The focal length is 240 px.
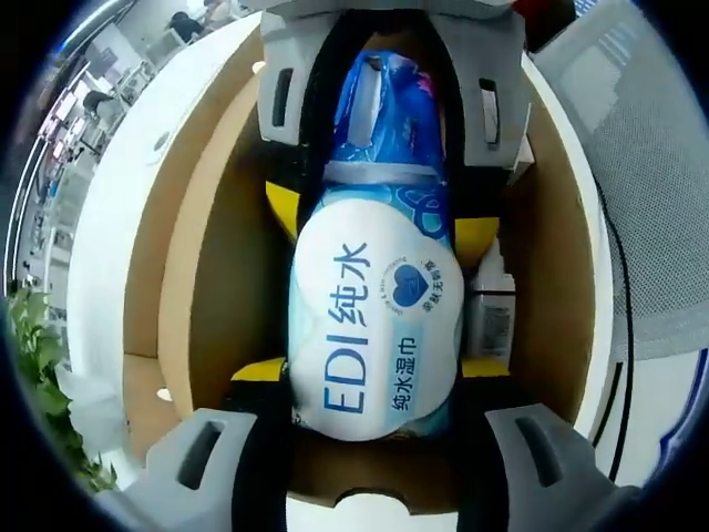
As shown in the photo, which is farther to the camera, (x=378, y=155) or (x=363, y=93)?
(x=363, y=93)

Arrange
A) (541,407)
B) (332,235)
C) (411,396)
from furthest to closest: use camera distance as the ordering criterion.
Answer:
(332,235) → (411,396) → (541,407)

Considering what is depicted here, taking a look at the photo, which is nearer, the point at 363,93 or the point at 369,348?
the point at 369,348

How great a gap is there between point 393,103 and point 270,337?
15.5 cm

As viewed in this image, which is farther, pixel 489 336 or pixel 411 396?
pixel 489 336

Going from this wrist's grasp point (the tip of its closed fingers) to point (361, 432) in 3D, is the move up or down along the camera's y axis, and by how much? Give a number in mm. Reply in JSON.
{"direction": "down", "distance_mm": 20}

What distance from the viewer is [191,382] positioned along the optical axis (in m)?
0.07

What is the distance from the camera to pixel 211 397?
72mm

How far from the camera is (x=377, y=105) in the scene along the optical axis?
12.5 cm

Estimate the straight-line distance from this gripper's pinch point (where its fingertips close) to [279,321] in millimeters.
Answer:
51

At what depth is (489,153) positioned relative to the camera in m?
0.07

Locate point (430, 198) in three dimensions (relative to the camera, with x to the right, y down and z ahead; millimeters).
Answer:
(31, -28, 108)

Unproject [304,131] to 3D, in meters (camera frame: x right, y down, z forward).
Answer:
(-0.026, -0.053, 0.086)

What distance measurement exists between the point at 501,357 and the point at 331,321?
0.10 m

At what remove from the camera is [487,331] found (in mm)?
112

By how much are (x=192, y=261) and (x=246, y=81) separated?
22.4 centimetres

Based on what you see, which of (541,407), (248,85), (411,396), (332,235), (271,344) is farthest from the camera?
(248,85)

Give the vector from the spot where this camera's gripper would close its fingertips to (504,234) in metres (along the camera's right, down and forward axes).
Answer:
(0.096, -0.066, 0.013)

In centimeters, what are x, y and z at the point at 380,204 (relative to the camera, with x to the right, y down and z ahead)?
(0.7, -2.3, 10.2)

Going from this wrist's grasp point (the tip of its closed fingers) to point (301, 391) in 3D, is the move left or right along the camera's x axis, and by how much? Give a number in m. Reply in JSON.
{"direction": "left", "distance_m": 0.024}

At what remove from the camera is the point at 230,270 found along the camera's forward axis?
0.09m

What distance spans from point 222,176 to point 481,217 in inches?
4.37

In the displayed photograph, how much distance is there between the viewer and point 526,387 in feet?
0.28

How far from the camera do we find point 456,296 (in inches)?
3.55

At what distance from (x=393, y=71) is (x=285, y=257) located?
15.8 centimetres

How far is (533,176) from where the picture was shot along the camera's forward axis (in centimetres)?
10.2

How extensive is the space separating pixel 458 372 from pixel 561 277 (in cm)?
6.3
